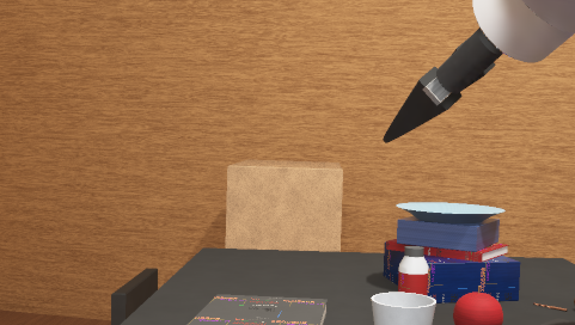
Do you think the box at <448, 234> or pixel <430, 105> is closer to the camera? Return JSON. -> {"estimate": "pixel <430, 105>"}
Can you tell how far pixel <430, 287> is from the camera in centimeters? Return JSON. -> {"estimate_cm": 109.7}
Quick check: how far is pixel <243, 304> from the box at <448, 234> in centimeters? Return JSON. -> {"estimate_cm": 37.6}
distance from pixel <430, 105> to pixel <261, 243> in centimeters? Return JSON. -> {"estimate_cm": 200.0}
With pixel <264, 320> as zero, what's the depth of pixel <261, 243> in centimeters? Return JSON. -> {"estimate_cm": 160.8}
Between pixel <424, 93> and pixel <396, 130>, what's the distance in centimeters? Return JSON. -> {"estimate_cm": 7.2}
